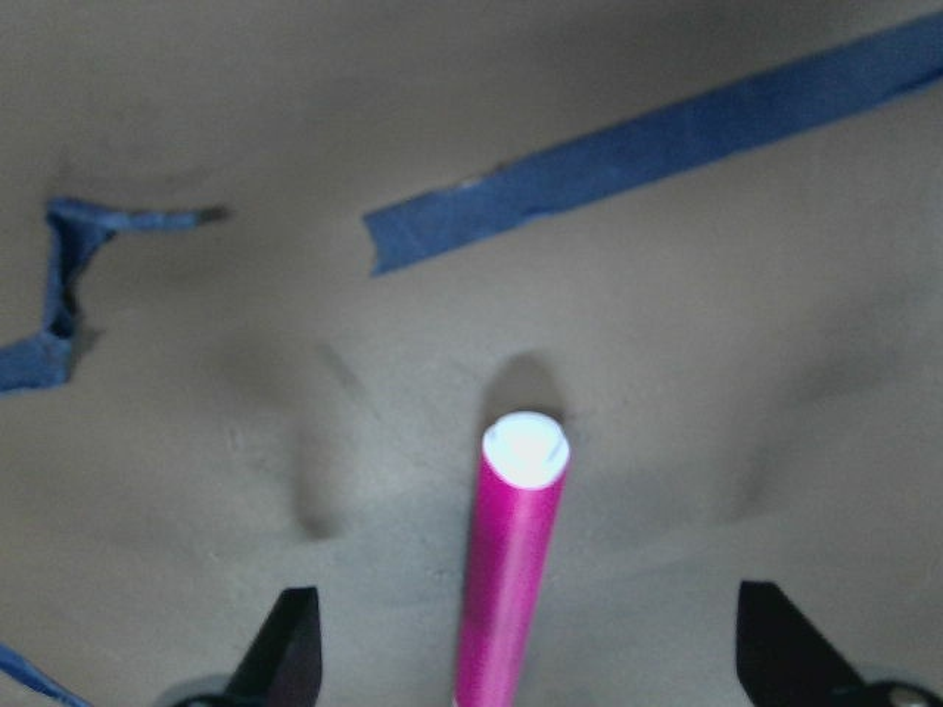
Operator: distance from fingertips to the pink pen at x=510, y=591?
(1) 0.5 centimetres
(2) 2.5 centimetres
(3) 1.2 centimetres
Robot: (2)
